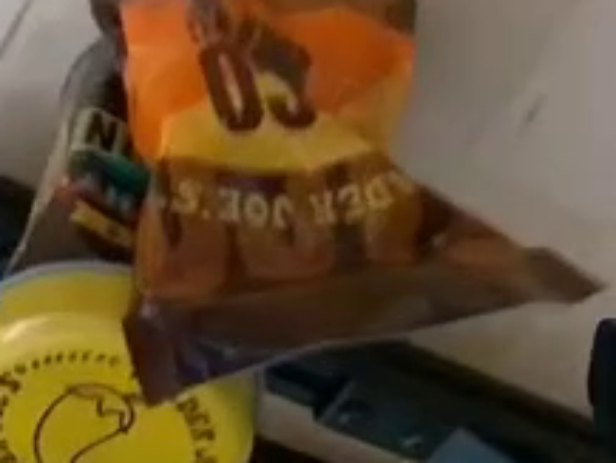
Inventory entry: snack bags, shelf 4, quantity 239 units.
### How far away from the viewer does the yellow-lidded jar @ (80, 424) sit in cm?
It's roughly 13.6 cm from the lens.

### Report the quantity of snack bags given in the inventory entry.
The inventory entry lists 239 units of snack bags.

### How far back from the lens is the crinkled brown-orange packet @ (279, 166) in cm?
14.0 cm from the camera.

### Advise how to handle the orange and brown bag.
Grip gently to avoid crushing it.

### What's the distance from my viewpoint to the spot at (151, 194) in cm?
I'd estimate 13.4 cm.

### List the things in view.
An orange and brown Trader Joe's bag, a dark packet behind it, a round yellow lid and some dark equipment on a pale surface are in view.

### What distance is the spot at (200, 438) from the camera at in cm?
The spot at (200, 438) sits about 13.8 cm away.

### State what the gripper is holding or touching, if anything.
Unclear; no grip is plainly visible.

